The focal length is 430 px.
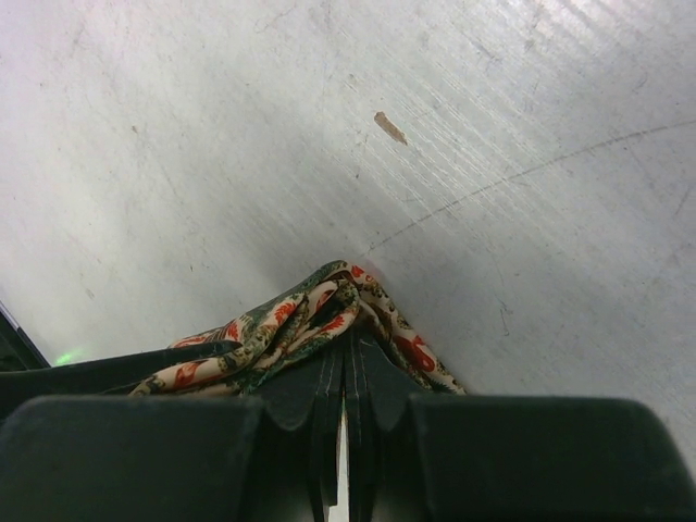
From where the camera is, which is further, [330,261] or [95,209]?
[95,209]

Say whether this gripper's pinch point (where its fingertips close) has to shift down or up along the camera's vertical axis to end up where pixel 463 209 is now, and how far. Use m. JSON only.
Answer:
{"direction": "up", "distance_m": 0.033}

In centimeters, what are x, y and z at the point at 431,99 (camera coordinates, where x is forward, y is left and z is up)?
(11.3, -2.3, 4.2)

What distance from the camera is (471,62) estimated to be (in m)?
0.105

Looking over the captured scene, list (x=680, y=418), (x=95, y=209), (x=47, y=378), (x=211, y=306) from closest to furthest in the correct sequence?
(x=47, y=378) < (x=680, y=418) < (x=211, y=306) < (x=95, y=209)

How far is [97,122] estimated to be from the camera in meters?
0.199

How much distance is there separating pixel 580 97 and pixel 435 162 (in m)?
0.038

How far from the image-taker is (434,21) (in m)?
0.106

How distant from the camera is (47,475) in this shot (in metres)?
0.028

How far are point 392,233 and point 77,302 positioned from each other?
9.70 inches

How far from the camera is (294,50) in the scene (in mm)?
130

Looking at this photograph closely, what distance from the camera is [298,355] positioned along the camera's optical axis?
0.102 meters

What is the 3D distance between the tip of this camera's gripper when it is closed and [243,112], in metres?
0.078

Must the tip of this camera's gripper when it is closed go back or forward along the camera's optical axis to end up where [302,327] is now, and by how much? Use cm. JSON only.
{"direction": "back", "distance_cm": 3.6}

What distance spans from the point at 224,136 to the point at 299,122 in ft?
0.119

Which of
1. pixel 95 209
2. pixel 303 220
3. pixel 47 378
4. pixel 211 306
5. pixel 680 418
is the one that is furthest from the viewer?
pixel 95 209

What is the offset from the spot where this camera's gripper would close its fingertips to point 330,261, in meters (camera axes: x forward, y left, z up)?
(0.002, 0.003, 0.018)

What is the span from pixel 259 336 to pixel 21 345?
0.377 m

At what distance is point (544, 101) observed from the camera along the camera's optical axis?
0.326 feet

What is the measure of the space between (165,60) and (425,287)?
0.423 feet

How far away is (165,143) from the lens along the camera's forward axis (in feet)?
0.583

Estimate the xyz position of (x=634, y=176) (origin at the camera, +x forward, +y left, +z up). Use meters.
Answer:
(0.095, -0.065, 0.019)

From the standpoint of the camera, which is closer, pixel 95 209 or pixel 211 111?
pixel 211 111

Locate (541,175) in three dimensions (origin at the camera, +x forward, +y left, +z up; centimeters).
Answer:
(10.5, -4.8, 2.1)

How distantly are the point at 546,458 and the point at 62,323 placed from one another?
35.9 centimetres

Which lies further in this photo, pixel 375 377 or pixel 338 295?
pixel 338 295

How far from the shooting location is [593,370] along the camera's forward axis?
114 mm
